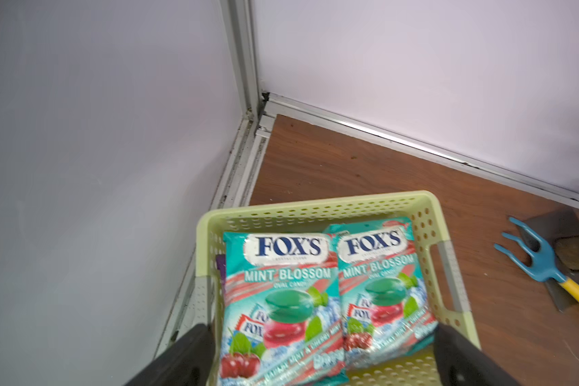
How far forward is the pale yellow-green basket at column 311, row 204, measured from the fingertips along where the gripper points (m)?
0.180m
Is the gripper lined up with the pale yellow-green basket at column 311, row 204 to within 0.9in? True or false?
false
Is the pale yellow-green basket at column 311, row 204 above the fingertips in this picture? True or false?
true
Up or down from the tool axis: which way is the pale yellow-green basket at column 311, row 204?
down
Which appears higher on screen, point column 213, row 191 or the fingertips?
point column 213, row 191
